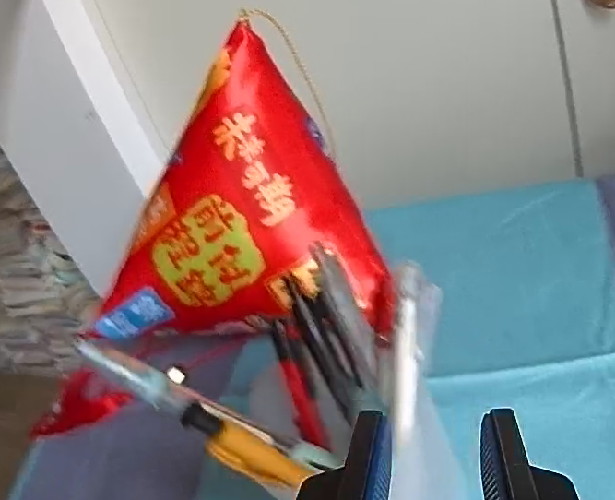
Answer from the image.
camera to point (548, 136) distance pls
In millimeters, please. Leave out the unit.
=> 589
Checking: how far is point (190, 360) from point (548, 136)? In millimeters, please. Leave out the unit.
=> 450
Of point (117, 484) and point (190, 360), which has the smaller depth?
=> point (117, 484)
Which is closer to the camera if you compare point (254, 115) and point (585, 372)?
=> point (585, 372)
